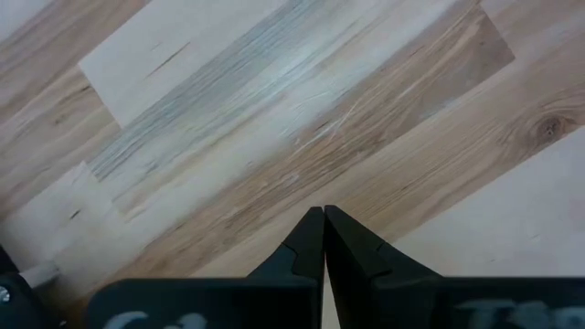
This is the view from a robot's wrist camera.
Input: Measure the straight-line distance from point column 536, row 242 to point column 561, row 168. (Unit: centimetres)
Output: 3.8
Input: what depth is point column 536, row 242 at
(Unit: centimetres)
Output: 14.7
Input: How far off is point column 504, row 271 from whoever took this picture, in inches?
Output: 5.9
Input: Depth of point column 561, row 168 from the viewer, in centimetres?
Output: 14.2
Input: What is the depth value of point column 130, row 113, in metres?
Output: 0.161
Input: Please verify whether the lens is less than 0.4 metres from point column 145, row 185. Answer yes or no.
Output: Yes
